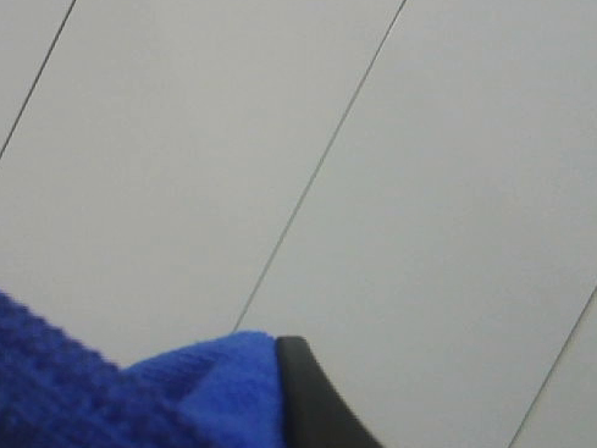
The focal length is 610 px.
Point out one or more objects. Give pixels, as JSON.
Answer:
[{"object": "towel", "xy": [25, 416]}]

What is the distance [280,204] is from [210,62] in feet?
0.581

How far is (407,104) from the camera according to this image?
66.8cm

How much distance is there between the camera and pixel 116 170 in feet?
2.303

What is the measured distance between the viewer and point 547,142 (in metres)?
0.664

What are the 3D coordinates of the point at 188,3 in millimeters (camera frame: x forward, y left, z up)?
(674, 122, 245)

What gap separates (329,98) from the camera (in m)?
0.678

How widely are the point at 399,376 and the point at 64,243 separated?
420 millimetres

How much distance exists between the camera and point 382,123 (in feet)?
2.205

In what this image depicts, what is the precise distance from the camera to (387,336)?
693mm

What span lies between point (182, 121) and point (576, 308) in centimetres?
47.9

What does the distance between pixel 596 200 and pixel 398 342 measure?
0.843ft

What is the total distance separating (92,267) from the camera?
71.5 cm

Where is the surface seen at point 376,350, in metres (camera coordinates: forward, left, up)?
(0.695, -0.088, -0.143)

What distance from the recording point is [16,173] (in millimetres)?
712
